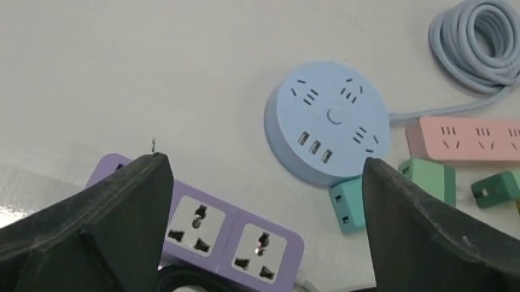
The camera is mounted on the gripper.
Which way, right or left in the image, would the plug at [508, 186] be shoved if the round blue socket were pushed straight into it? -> Right.
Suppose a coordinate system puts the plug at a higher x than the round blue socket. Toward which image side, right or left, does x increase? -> Right.
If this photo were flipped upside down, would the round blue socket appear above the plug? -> No.
